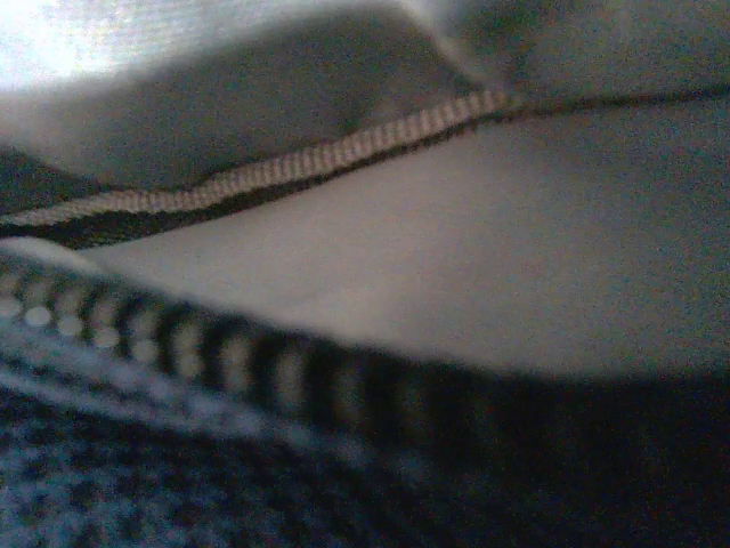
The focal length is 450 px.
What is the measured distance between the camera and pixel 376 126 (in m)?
0.09

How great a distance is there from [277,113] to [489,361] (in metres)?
0.06

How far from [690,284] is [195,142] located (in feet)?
0.32

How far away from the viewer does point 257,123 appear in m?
0.09

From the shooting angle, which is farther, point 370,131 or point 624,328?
point 370,131

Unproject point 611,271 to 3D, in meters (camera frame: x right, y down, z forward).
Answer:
(0.040, -0.001, 0.073)

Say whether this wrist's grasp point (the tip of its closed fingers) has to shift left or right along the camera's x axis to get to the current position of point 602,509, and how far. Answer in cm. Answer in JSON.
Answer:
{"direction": "right", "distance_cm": 3.1}

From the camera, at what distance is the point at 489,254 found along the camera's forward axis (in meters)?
0.08

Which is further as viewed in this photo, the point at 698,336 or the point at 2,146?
the point at 2,146

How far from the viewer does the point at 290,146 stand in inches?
3.78

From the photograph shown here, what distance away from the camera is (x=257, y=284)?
8.7 cm

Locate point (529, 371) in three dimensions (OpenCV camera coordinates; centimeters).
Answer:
(2.7, 1.5, 7.2)

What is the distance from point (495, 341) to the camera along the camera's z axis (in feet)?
0.25

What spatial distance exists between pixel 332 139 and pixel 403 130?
15 mm

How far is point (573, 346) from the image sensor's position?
0.236 feet

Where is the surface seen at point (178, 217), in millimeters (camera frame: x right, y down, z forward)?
(-44, -14, 107)

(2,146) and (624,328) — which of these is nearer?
(624,328)

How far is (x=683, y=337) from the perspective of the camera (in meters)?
0.07

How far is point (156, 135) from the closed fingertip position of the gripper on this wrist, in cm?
8.2

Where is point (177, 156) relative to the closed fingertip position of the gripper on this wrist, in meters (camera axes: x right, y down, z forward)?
(-0.043, -0.063, 0.009)

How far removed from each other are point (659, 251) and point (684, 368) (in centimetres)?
1.8

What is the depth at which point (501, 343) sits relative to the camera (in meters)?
0.07
